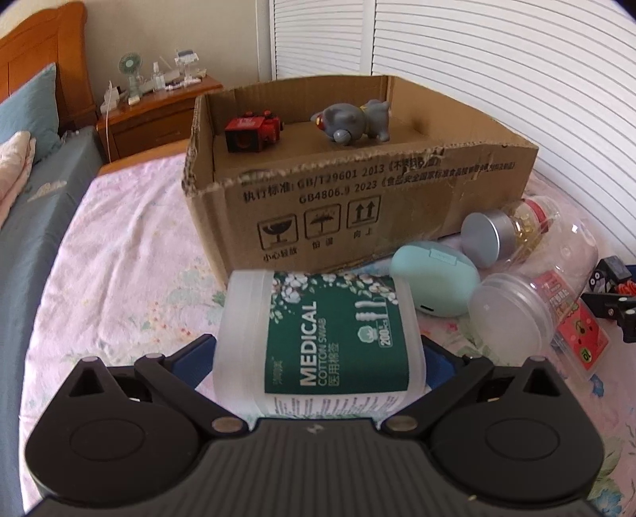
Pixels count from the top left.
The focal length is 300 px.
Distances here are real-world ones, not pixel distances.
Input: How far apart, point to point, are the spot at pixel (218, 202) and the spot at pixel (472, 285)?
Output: As the crow flies, the spot at pixel (218, 202) to the spot at pixel (472, 285) is 145 mm.
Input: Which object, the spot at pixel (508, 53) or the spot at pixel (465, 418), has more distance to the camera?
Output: From the camera's viewpoint, the farther of the spot at pixel (508, 53) and the spot at pixel (465, 418) is the spot at pixel (508, 53).
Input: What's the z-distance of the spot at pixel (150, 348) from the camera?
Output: From where the picture was taken, the spot at pixel (150, 348) is about 150 mm away.
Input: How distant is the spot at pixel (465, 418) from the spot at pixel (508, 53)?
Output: The 3D distance between the spot at pixel (508, 53) and the spot at pixel (465, 418) comes to 569 mm.
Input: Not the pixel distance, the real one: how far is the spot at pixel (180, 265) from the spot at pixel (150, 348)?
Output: The distance from the spot at pixel (180, 265) to the spot at pixel (150, 348) is 67 mm.
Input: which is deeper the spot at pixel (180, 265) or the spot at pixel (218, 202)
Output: In this photo, of the spot at pixel (180, 265) and the spot at pixel (218, 202), the more distant one is the spot at pixel (180, 265).
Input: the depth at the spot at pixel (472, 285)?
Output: In camera coordinates, the spot at pixel (472, 285) has a depth of 158 mm.
